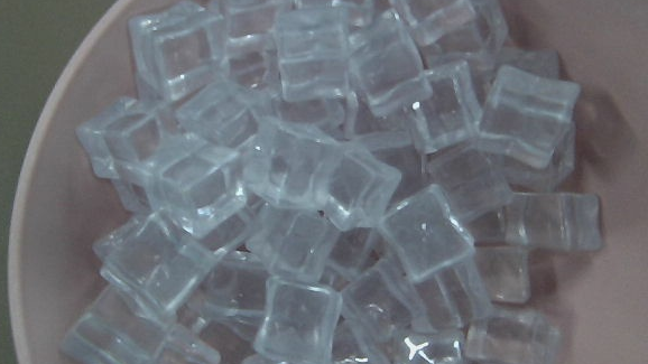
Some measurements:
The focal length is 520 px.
the ice at (295, 334) span across (millimeters) = 24
measured depth of the ice at (295, 334) (millimeters) = 175
